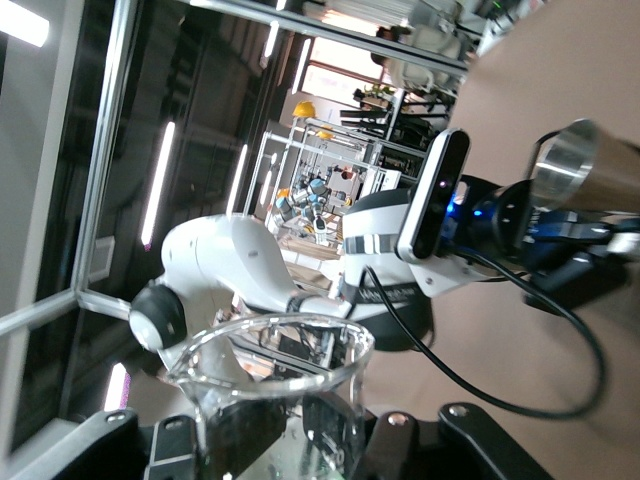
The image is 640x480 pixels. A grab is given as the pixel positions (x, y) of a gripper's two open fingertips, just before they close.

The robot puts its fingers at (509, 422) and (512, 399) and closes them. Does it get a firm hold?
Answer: No

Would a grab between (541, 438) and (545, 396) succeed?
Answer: Yes

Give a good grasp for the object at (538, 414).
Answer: [[541, 431], [543, 402]]

